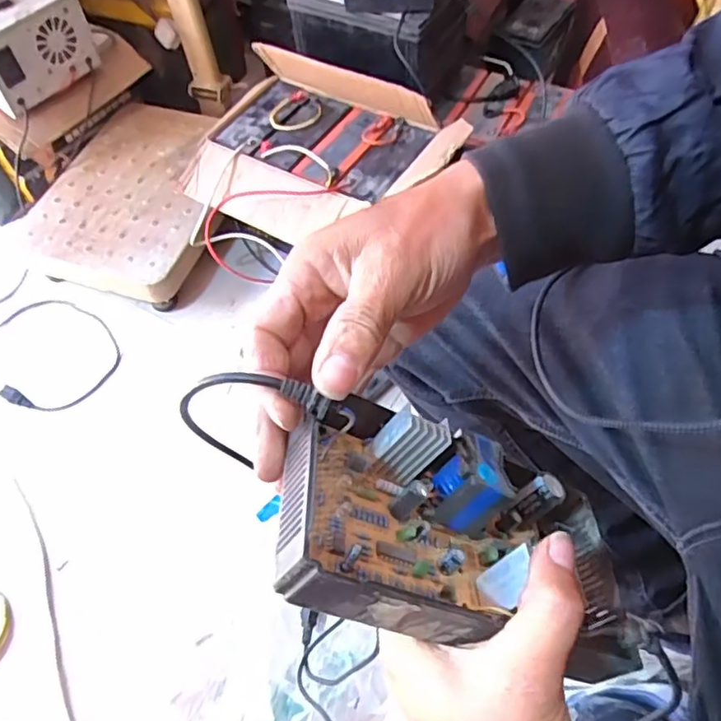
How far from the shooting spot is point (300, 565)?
0.711 feet

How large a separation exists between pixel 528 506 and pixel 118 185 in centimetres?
97.4

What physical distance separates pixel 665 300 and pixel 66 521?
79.7 centimetres

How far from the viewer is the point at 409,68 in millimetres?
877

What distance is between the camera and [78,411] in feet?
3.040

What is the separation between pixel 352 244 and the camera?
27.5 cm

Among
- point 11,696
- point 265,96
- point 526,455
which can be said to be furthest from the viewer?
point 265,96

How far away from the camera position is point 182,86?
1170mm

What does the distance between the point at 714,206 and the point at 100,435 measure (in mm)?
856

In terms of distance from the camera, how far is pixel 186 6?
3.372ft

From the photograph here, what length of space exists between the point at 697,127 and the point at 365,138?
67.5 cm

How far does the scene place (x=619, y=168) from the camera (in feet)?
0.982

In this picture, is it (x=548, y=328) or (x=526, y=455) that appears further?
(x=526, y=455)

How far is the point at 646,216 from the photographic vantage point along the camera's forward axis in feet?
0.993

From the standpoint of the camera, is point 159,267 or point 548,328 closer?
point 548,328

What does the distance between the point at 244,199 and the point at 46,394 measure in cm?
43.9

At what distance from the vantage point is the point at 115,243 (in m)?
0.983

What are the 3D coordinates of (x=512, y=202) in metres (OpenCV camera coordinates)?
(0.077, -0.079, 0.301)

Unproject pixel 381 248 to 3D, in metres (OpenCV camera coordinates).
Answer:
(0.009, -0.050, 0.265)

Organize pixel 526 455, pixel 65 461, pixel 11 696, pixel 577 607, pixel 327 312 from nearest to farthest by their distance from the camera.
1. pixel 577 607
2. pixel 327 312
3. pixel 526 455
4. pixel 11 696
5. pixel 65 461

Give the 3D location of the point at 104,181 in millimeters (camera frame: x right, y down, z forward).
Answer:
(-450, -314, 1056)

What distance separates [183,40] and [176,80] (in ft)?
0.315

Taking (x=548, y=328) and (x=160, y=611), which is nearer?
(x=548, y=328)
